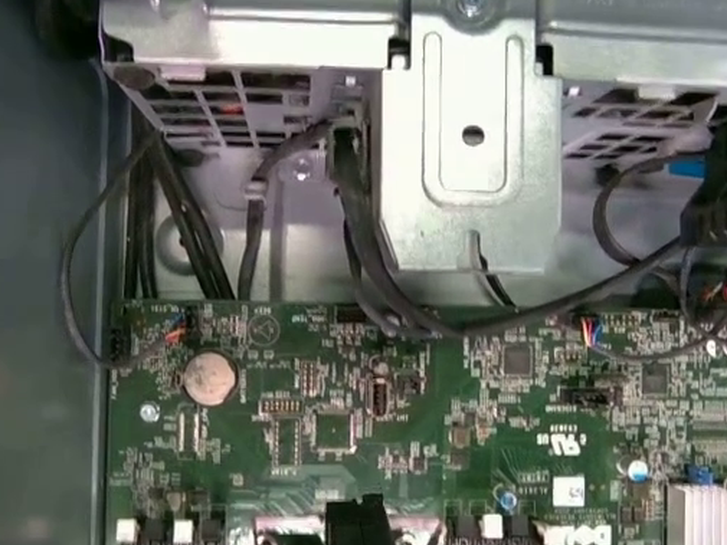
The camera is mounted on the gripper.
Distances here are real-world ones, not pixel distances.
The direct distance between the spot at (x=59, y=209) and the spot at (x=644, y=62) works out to 177 mm.
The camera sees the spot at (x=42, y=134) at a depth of 162 mm.
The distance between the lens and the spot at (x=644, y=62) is 161 mm.
